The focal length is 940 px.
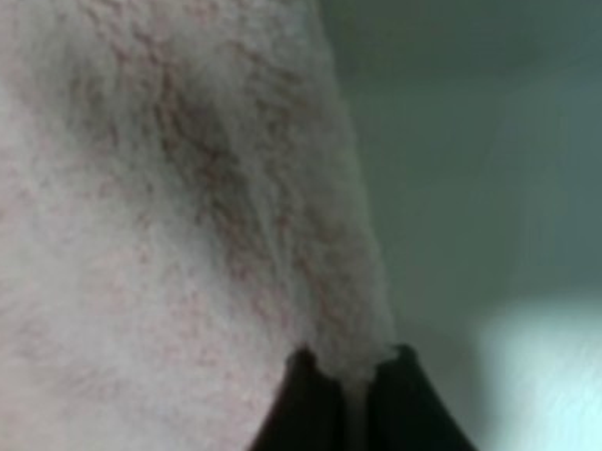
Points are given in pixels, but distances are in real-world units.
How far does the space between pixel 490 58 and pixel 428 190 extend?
0.022m

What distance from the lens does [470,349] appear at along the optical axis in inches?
5.72

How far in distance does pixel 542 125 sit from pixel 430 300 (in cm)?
3.3

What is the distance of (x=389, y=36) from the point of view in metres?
0.134

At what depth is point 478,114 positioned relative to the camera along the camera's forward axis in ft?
0.435

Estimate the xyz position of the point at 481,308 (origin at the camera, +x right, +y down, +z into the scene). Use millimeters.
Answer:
(27, 12, 142)

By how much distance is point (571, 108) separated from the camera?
0.417 ft

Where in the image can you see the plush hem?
(338, 283)

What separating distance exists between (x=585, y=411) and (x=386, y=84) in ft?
0.185

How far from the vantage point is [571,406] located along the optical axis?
142mm

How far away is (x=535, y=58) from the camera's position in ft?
0.415

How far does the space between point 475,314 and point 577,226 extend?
0.069ft

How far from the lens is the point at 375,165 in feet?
0.464

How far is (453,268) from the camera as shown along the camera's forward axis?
5.60 inches

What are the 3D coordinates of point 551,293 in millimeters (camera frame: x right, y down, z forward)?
(36, 10, 137)
